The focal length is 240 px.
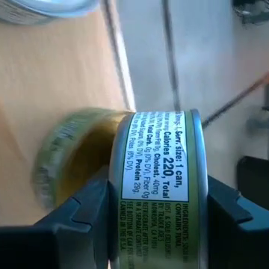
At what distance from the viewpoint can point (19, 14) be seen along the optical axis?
12.2 centimetres

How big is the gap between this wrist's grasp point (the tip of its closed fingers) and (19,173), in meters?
0.078

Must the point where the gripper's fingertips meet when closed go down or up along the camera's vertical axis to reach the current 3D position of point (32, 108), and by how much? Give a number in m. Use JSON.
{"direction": "up", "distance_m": 0.034}

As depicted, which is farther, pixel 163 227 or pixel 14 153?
pixel 14 153

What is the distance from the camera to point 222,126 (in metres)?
2.427

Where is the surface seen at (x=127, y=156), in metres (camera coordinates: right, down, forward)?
(-0.003, 0.008, 0.086)

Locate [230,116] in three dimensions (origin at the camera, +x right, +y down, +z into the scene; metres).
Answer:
(0.986, -0.180, 2.519)

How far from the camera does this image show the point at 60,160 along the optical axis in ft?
0.411

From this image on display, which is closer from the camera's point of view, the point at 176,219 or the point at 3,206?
the point at 176,219

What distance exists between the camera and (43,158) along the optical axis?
139 mm

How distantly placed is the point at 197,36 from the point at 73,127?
195.0cm

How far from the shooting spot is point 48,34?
0.451ft

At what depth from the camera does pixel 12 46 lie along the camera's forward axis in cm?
12.4

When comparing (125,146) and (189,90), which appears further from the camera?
(189,90)

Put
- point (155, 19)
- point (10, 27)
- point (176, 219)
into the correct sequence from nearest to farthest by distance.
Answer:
point (176, 219) < point (10, 27) < point (155, 19)

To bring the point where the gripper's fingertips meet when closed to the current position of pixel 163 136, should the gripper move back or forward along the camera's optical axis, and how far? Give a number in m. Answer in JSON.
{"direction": "back", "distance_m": 0.019}

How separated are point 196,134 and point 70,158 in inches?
2.56

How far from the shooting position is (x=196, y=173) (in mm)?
81

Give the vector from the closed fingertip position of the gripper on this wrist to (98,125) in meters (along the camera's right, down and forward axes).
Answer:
(-0.027, -0.024, 0.020)

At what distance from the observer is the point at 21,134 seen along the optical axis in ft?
0.439

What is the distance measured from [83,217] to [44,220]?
0.40 inches

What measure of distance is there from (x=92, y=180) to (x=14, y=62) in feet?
0.271

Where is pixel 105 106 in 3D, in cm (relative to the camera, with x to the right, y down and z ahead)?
(-2.1, -2.0, 17.6)

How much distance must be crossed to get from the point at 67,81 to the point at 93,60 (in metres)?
0.025

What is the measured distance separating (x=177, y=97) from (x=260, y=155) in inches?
89.56

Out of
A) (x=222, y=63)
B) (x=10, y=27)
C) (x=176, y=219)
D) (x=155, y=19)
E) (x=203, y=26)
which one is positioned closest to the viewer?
(x=176, y=219)

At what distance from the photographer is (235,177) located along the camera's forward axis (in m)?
2.892
